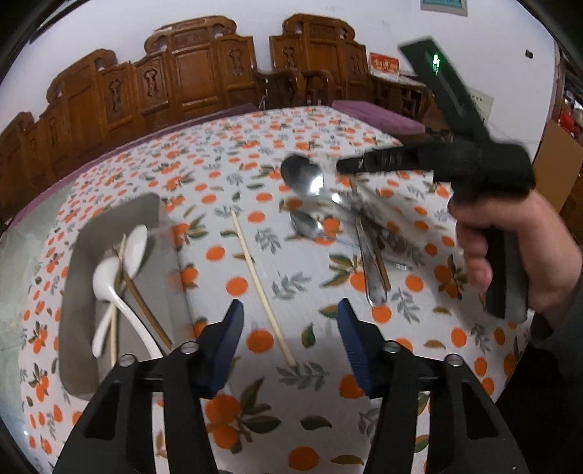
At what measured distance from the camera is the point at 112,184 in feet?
1.15

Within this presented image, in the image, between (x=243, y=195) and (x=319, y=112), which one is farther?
(x=319, y=112)

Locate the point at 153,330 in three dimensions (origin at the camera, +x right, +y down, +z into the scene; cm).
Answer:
(-12.3, 7.3, 16.3)

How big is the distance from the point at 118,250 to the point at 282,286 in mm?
214

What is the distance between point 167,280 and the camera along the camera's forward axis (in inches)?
5.84

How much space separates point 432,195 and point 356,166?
0.666ft

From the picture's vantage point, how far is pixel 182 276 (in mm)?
206

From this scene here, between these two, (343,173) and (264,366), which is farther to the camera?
(343,173)

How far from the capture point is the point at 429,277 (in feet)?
0.67

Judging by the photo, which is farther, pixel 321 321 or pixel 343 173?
pixel 343 173

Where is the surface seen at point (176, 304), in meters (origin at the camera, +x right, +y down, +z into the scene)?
(-0.087, 0.043, 0.152)

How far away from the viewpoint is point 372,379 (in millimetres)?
64

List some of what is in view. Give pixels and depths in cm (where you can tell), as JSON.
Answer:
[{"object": "spoon", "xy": [304, 179], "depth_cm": 22.5}, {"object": "pale chopstick", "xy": [259, 287], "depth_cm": 20.0}, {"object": "grey rectangular tray", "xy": [78, 292]}]

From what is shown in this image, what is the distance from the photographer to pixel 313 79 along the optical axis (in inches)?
29.81

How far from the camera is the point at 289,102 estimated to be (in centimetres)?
74.7

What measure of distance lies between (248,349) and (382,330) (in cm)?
11.2

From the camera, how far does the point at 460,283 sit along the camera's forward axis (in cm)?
19.6

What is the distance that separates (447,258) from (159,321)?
1.036ft
